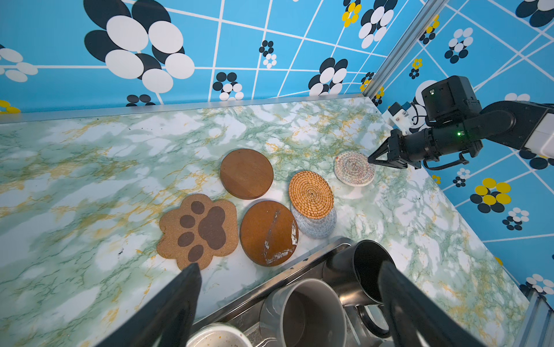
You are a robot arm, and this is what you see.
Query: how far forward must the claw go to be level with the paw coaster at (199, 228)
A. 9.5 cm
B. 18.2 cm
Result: B
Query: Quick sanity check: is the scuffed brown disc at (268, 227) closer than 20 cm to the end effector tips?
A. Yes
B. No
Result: B
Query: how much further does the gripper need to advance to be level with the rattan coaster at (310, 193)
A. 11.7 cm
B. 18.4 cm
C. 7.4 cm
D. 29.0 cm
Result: D
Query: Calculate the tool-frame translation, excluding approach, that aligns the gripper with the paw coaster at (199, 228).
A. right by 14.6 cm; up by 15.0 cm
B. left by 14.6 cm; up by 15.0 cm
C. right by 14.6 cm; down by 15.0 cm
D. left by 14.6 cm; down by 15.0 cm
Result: D
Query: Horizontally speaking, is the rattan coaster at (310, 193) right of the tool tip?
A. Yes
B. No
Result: A
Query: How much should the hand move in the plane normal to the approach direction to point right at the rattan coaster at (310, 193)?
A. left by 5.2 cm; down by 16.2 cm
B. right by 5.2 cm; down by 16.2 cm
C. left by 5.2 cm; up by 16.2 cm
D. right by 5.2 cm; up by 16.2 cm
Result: B
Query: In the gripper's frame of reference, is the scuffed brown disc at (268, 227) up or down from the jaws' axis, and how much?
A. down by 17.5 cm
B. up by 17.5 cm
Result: A
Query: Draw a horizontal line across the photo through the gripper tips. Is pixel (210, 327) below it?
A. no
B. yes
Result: B
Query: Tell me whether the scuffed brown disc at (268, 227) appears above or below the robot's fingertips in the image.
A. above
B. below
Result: A
